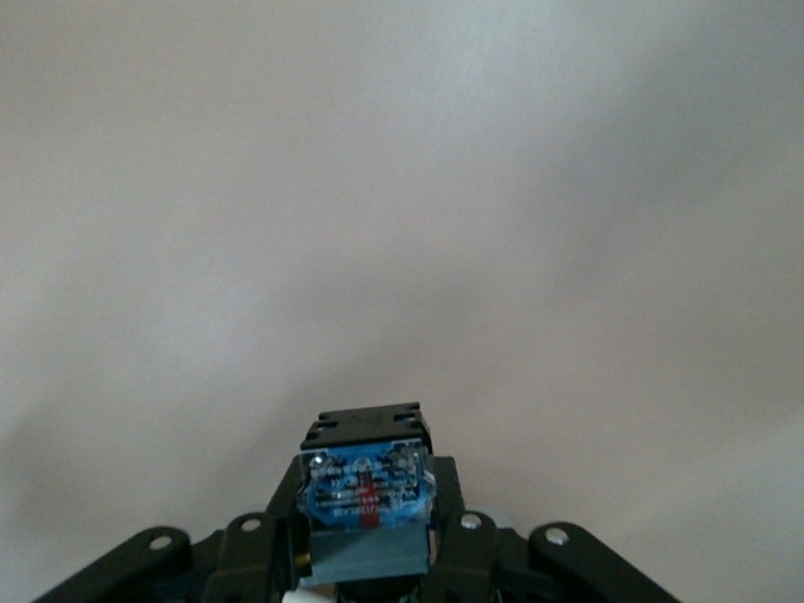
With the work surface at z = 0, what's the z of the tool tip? around 18.9 cm
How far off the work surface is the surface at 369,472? around 21.7 cm
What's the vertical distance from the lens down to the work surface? around 33.3 cm
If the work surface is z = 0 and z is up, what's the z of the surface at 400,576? around 21.9 cm
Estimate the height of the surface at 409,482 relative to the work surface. around 21.8 cm
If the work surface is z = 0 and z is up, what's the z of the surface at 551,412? around 0.0 cm
